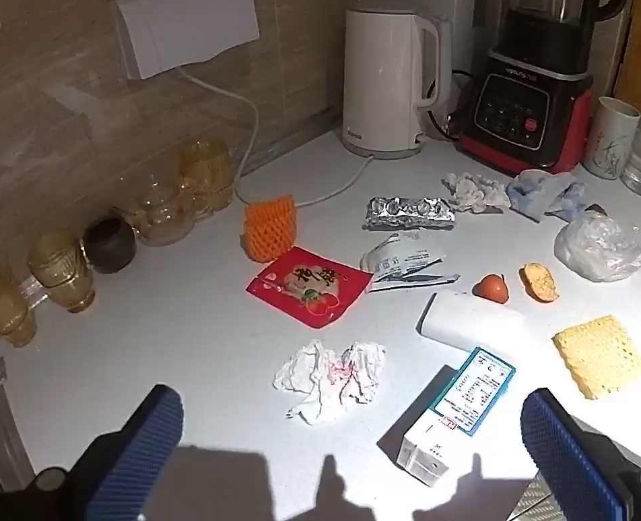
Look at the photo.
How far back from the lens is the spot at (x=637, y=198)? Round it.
0.58 m
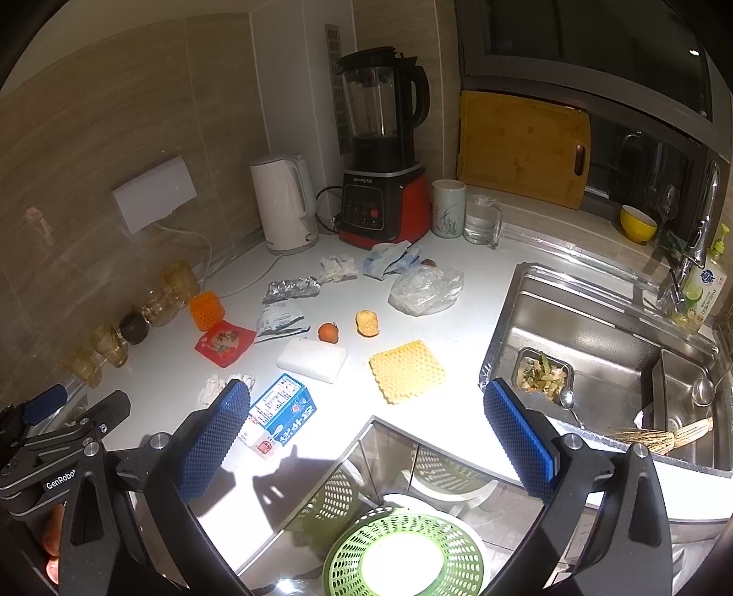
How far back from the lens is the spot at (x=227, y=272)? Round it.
0.69 m
